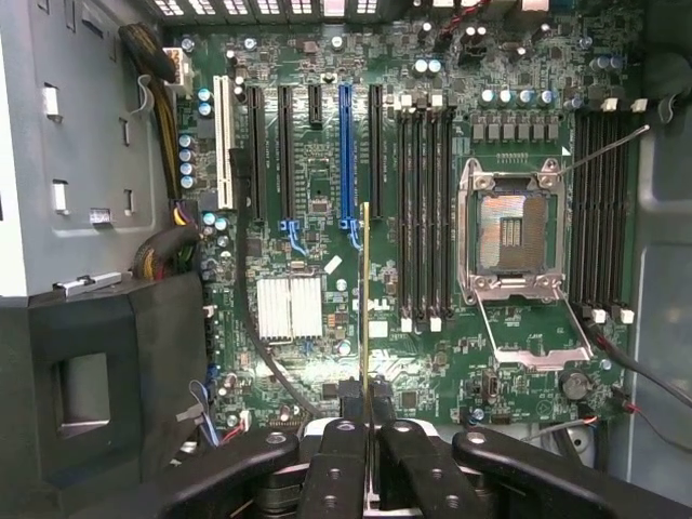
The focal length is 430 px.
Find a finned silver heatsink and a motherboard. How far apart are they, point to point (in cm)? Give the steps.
Finned silver heatsink: at (289, 303), depth: about 29.9 cm
Motherboard: at (424, 140), depth: about 29.4 cm
Difference in the image plane: about 14.7 cm
Depth difference = 29.9 - 29.4 = 0.5 cm
Straight-line distance = sqrt(difference in the image plane^2 + depth difference^2) = sqrt(14.7^2 + 0.5^2) = 14.7 cm
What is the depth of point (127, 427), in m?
0.186
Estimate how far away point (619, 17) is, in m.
0.291
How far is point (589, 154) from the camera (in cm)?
29.5
